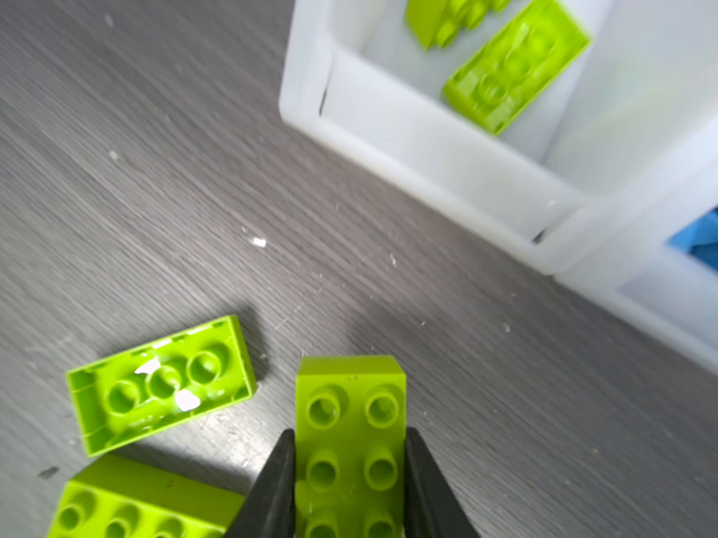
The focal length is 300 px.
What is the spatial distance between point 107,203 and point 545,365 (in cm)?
21.0

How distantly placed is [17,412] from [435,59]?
23.5 cm

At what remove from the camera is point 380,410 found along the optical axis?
3.33 inches

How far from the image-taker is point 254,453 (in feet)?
0.421

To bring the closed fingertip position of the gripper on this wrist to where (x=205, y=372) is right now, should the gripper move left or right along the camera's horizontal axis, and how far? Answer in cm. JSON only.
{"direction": "left", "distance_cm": 5.9}

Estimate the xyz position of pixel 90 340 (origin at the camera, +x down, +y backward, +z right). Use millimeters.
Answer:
(29, -125, -115)

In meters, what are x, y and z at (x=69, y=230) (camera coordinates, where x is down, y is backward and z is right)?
(-0.016, -0.127, -0.125)

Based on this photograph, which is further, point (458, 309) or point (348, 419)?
point (458, 309)

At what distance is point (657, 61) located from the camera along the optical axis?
0.348 ft

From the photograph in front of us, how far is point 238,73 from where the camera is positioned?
0.138 meters

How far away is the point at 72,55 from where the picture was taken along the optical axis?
131mm

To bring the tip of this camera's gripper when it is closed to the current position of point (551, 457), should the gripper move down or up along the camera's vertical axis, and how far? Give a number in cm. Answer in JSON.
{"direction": "down", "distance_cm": 3.1}

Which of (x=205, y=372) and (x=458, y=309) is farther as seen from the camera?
(x=458, y=309)

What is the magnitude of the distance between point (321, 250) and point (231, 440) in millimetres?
86

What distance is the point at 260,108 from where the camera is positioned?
0.138 metres

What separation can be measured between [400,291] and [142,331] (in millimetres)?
114

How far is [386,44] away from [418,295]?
113 mm

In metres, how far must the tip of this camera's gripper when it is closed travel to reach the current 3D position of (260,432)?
0.055

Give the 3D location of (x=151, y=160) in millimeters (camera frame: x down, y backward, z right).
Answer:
(-45, -132, -93)

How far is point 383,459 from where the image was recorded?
80mm

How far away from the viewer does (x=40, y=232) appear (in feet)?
0.412

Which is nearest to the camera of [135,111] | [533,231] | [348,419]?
[348,419]

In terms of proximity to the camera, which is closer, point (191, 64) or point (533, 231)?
point (533, 231)

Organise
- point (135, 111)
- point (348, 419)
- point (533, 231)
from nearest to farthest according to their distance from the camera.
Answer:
point (348, 419) → point (533, 231) → point (135, 111)

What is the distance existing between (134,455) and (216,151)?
0.128 meters

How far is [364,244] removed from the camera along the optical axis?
0.139 meters

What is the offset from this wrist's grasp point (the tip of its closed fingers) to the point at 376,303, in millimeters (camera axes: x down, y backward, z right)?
(-36, -44, 11)
